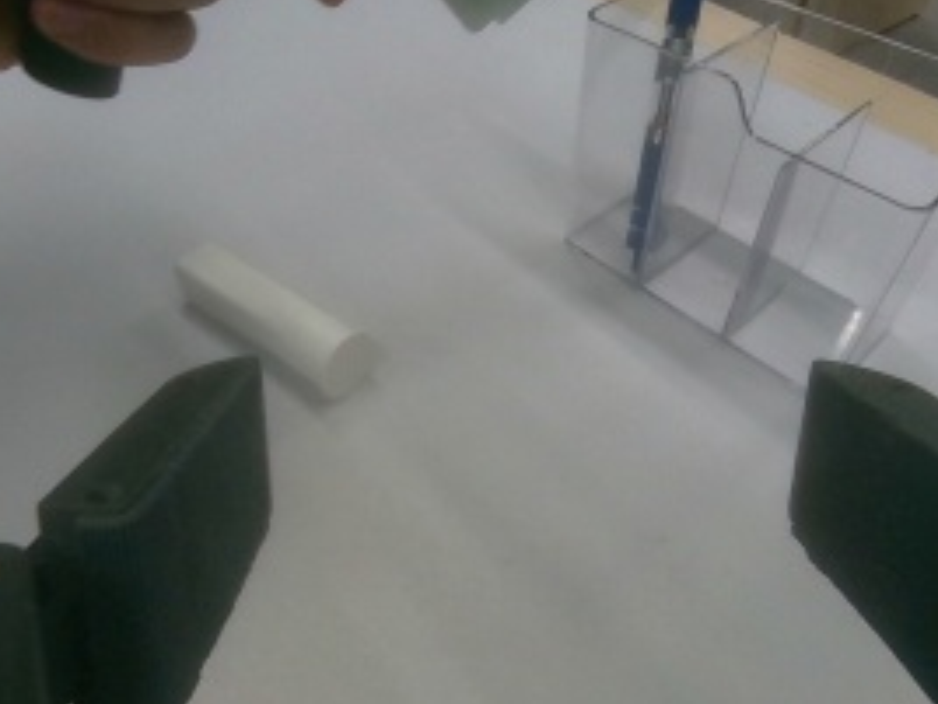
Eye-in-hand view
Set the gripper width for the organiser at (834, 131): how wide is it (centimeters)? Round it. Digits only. 13
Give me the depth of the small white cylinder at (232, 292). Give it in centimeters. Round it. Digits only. 29
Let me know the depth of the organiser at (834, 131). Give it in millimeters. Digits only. 257
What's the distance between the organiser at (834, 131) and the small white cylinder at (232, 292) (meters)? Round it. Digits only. 0.22
